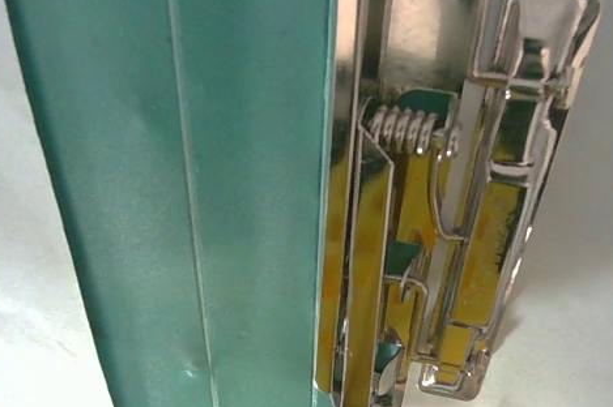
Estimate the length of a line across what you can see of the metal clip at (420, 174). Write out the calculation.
Real span ≈ 2.9 cm
Edges: (331, 169), (544, 181)
Span in pixels = √((544 - 331)² + (181 - 169)²) = 213 px
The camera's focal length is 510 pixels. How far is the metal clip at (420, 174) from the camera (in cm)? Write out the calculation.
Depth = focal length × real span / span in pixels = 510 × 2.9 / 213 = 6.9 cm
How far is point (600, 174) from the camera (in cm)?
7.0
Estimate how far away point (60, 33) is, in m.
0.07
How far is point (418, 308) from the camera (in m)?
0.08
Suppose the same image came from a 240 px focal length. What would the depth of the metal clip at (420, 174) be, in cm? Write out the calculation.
Depth = focal length × real span / span in pixels = 240 × 2.9 / 213 = 3.3 cm
